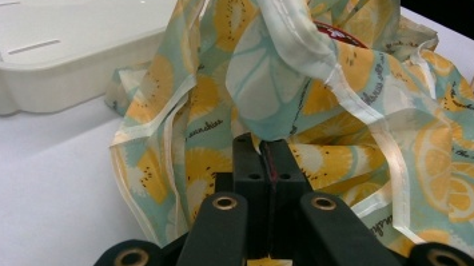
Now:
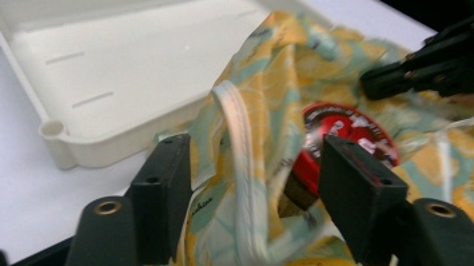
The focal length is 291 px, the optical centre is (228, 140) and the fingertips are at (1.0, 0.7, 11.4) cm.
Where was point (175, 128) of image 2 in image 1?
[137, 66]
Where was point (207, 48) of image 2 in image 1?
[164, 2]
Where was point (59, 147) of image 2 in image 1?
out of view
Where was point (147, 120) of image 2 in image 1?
[106, 49]
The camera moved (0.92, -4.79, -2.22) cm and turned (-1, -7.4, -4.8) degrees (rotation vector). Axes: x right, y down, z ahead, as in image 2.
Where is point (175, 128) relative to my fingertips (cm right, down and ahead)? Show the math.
In image 1: (137, 66)
Lens distortion: small
Corrected for the turn = (137, 66) rotated by (1, 7.4, 4.8) degrees = (183, 57)
Disparity in y = 57 - 128 = -71 px
Pixels from centre = 57 - 140 = -83 px
Depth = (focal length * move down - pixels from centre * move ahead) / disparity = (291 * (-4.79) - (-83) * (-2.22)) / (-71) = (-1393.89 - 184.26) / (-71) = -1578.15 / (-71) = 22.2 cm
Right of the camera = (x - centre x) * depth / focal length = (175 - 228) * 22.2 / 291 = -4.0 cm
Down from the camera = (y - centre y) * depth / focal length = (128 - 140) * 22.2 / 291 = -0.9 cm
From the fingertips = (right, down, depth) - fingertips = (-4.0, -0.9, 22.2) - (1.0, 0.7, 11.4) = (-5.0, -1.6, 10.8) cm
Would closing now pinch that exact spot? no
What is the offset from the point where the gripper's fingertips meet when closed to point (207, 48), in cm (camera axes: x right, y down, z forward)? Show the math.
In image 1: (164, 2)
Lens distortion: small
Corrected for the turn = (164, 2) rotated by (1, 7.4, 4.8) degrees = (214, -5)
Disparity in y = -5 - 48 = -53 px
Pixels from centre = -5 - 140 = -145 px
Depth = (focal length * move down - pixels from centre * move ahead) / disparity = (291 * (-4.79) - (-145) * (-2.22)) / (-53) = (-1393.89 - 321.9) / (-53) = -1715.79 / (-53) = 32.4 cm
Right of the camera = (x - centre x) * depth / focal length = (207 - 228) * 32.4 / 291 = -2.3 cm
Down from the camera = (y - centre y) * depth / focal length = (48 - 140) * 32.4 / 291 = -10.2 cm
From the fingertips = (right, down, depth) - fingertips = (-2.3, -10.2, 32.4) - (1.0, 0.7, 11.4) = (-3.3, -10.9, 21.0) cm
Would closing now pinch that exact spot? no
